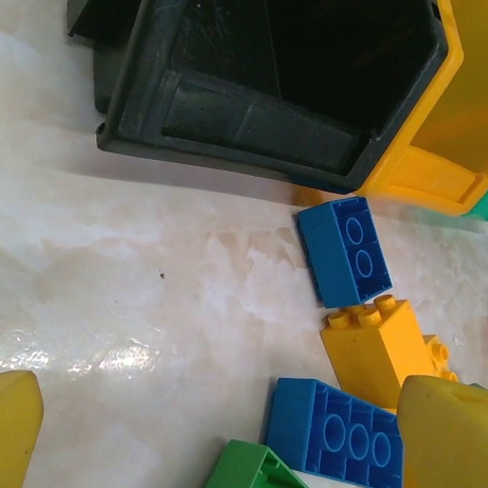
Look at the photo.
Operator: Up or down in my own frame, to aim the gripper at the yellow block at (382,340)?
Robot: down
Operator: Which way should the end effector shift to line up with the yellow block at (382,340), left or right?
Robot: right
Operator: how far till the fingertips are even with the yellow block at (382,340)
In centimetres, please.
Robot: 7.1
